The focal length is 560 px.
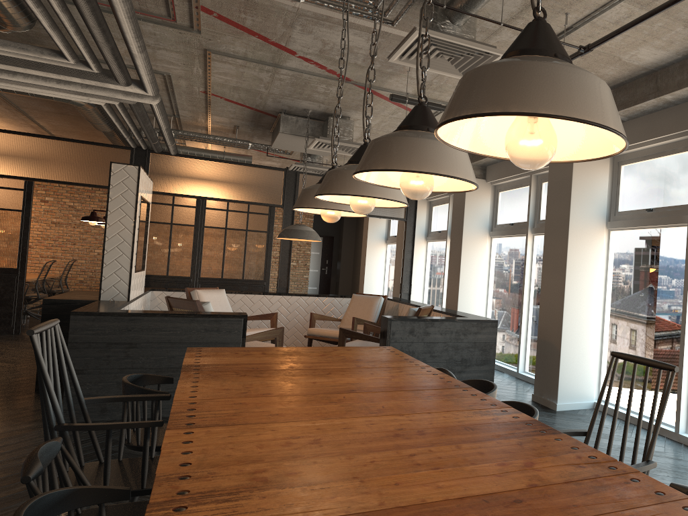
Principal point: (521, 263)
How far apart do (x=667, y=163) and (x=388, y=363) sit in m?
3.36

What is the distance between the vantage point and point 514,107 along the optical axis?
0.88 metres

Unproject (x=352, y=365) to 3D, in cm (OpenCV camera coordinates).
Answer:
(-86, 52, 286)

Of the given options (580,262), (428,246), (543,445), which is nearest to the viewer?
(543,445)

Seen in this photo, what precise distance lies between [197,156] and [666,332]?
7.10 m

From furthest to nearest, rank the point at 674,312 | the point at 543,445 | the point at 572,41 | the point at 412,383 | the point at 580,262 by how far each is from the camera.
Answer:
1. the point at 580,262
2. the point at 674,312
3. the point at 572,41
4. the point at 412,383
5. the point at 543,445

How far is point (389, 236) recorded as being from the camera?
13116 millimetres

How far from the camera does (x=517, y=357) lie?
24.2ft

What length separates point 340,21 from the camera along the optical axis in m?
4.15

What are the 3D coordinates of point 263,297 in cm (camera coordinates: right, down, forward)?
(-364, 49, 790)

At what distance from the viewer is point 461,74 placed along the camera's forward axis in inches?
158

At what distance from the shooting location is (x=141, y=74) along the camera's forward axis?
174 inches

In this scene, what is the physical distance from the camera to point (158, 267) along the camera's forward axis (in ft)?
28.9

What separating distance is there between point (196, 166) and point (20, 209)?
2508mm

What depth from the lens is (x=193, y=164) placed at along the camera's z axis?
26.6ft

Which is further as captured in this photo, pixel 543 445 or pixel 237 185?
pixel 237 185

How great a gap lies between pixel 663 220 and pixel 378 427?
12.6ft

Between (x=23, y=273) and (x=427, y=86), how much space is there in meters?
6.95

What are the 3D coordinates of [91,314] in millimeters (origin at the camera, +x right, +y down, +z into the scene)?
(-3222, 378, 4187)

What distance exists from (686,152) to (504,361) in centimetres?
394

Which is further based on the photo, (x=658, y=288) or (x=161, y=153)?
(x=161, y=153)

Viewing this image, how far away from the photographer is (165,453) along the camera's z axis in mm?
1443

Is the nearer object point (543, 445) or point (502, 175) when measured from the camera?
point (543, 445)
